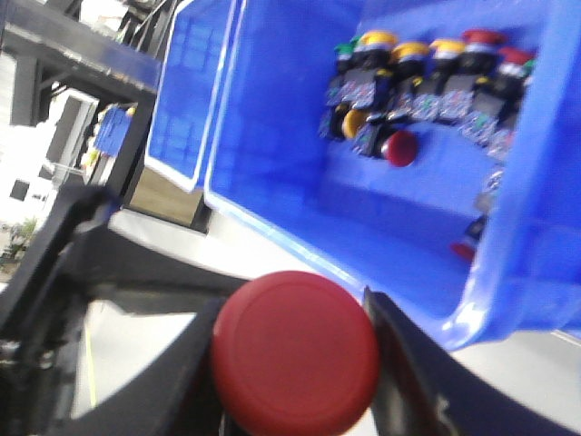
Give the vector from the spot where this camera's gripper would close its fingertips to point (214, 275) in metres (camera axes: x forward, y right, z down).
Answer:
(0.053, -0.031, -0.006)

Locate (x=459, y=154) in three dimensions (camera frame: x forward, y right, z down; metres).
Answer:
(0.423, 0.162, -0.050)

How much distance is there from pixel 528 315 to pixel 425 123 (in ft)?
0.955

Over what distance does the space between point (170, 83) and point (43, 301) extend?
0.851 meters

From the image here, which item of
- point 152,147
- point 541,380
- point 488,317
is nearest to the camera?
point 488,317

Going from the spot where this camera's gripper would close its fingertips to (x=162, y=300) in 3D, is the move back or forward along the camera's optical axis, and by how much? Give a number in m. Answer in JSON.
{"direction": "forward", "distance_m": 0.050}

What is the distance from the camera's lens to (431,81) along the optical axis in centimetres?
43.3

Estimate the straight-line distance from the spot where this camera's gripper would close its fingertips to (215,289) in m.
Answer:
0.058

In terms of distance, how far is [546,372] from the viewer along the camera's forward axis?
12.99 inches

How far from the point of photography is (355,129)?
1.743 ft

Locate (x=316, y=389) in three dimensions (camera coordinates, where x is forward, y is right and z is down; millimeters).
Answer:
(92, 6, 37)

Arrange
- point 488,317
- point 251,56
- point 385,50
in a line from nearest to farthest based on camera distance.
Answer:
point 488,317 → point 385,50 → point 251,56

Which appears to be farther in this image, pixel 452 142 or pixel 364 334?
pixel 452 142

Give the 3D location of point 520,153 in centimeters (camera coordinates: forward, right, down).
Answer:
(19.2, 9.9, -2.3)

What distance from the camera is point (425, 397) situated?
7.1 centimetres

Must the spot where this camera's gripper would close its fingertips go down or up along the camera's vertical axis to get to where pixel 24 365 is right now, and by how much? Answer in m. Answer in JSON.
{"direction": "down", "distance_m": 0.019}

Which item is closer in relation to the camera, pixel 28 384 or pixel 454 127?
pixel 28 384

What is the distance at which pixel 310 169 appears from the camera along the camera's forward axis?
610mm

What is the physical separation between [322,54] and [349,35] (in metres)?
0.048

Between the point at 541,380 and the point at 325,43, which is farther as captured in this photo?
the point at 325,43

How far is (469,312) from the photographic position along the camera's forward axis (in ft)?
0.648

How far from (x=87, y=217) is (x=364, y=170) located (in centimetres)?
40.5

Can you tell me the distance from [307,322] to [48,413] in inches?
4.20

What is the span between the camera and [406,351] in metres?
0.084

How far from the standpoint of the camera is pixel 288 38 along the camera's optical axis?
1.846 feet

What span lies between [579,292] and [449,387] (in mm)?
195

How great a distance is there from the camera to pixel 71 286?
0.161m
